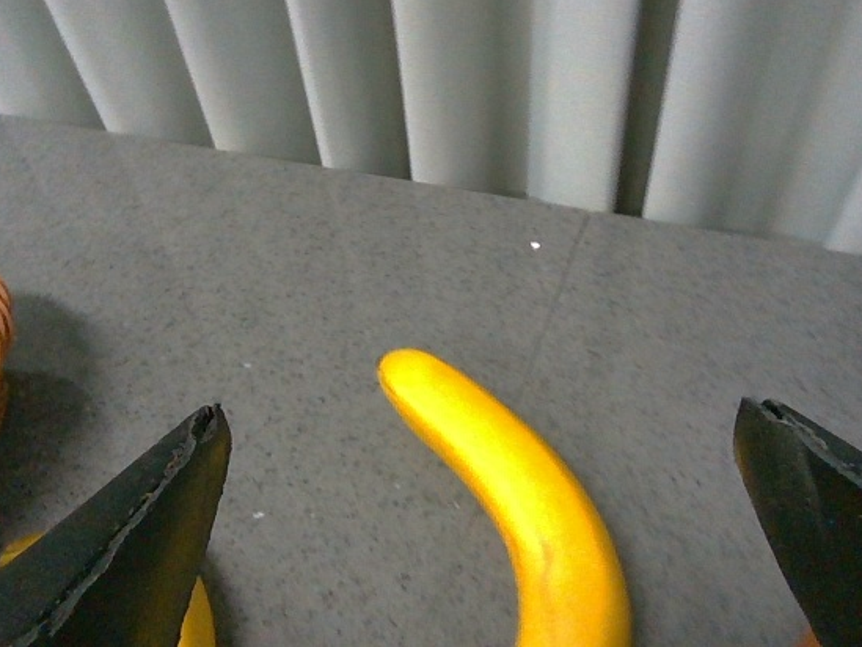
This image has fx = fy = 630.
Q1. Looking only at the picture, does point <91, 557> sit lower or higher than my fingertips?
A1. lower

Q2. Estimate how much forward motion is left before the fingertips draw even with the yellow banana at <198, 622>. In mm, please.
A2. 66

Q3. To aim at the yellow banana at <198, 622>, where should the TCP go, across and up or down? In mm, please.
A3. left 91, down 168

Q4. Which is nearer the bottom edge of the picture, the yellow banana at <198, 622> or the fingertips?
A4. the yellow banana at <198, 622>

